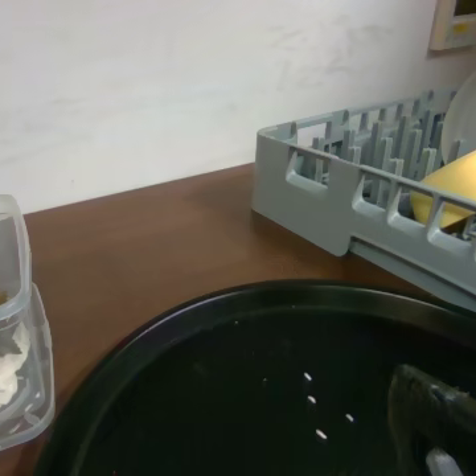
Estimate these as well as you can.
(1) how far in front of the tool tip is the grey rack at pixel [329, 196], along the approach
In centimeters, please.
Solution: 35.1
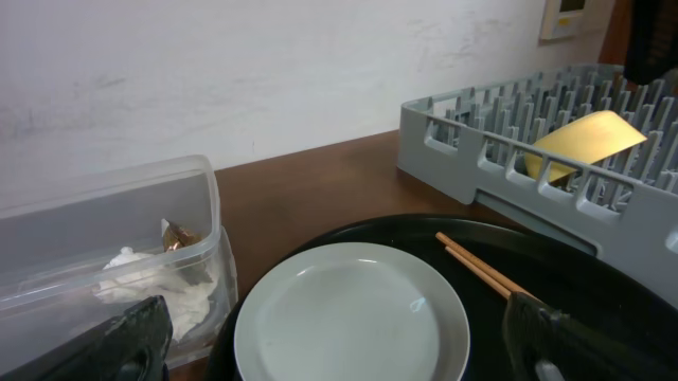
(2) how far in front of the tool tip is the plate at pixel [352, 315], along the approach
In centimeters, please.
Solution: 15.5
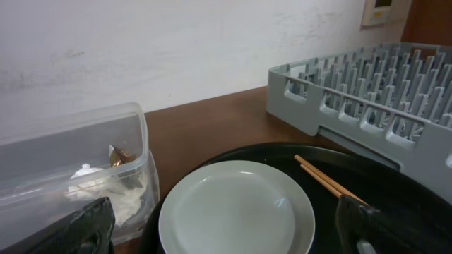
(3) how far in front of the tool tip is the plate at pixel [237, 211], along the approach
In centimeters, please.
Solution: 15.3
